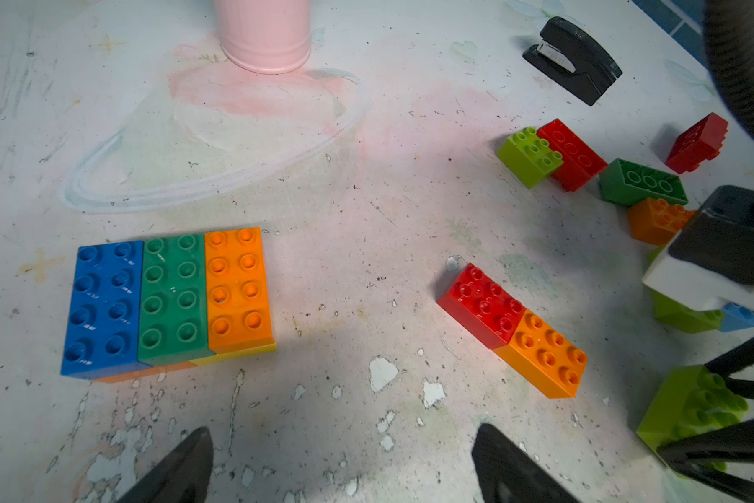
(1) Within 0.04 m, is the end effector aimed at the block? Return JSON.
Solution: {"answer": false}
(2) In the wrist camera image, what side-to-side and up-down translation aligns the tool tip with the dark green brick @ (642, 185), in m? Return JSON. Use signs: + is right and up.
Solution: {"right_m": 0.279, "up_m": 0.034}
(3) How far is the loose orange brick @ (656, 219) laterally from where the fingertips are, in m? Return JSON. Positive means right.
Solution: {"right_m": 0.273}
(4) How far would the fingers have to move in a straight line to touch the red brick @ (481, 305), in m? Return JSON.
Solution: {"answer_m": 0.135}
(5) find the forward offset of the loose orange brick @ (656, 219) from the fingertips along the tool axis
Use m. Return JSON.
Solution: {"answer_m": 0.175}
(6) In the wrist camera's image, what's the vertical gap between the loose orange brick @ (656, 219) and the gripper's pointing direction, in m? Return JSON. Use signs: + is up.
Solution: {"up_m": 0.013}
